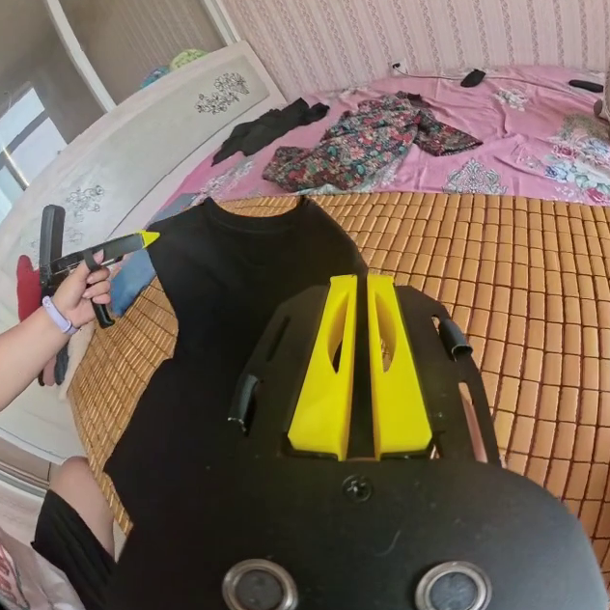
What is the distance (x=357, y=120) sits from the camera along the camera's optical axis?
0.581 metres

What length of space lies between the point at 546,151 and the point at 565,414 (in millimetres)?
518

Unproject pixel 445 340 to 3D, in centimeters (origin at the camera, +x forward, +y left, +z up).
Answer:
(7.8, -4.4, -1.2)

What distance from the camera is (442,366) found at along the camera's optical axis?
0.070 meters

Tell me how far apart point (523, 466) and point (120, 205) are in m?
1.406

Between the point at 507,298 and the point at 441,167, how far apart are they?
328 millimetres

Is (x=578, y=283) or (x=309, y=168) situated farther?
(x=309, y=168)

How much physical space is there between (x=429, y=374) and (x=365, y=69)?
161.7cm

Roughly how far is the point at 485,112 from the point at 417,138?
24.2cm

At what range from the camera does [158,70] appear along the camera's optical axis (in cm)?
106.2

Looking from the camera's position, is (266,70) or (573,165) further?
(266,70)

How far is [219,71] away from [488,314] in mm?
1674

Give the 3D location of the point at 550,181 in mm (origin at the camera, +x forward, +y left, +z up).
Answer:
(307, -424, 210)

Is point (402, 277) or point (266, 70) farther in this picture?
point (266, 70)

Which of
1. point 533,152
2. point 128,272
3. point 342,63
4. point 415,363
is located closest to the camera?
point 415,363

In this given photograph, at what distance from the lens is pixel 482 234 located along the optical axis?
328 millimetres

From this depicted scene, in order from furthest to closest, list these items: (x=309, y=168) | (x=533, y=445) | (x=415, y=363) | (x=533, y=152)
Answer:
(x=309, y=168)
(x=533, y=152)
(x=533, y=445)
(x=415, y=363)

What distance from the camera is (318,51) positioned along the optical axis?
3.527 feet

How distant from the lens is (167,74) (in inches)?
36.97

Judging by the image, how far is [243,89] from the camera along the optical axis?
4.025ft

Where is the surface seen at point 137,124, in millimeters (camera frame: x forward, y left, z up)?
(933, 799, 761)

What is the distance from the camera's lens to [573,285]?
221 millimetres

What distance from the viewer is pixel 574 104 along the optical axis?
355 millimetres
